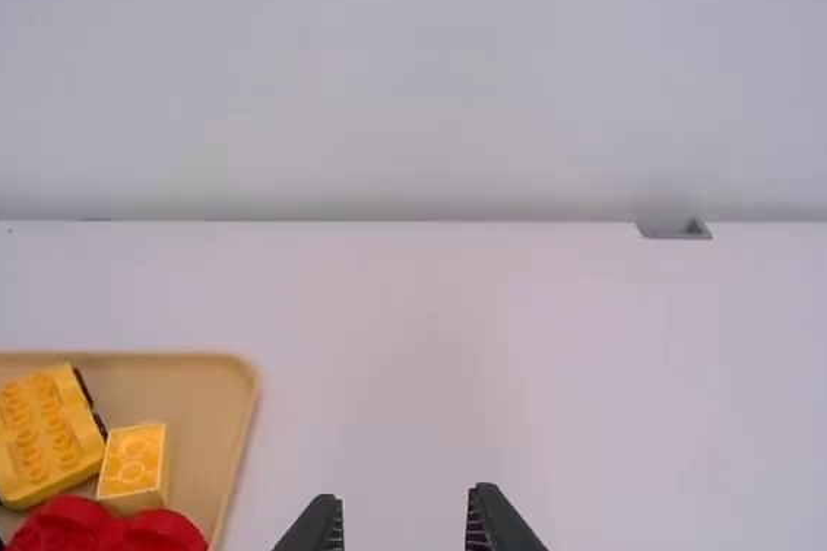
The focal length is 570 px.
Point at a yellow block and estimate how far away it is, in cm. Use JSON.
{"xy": [135, 462], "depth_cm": 31.3}
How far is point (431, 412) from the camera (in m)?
0.374
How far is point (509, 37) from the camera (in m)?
0.480
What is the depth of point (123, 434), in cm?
32.8
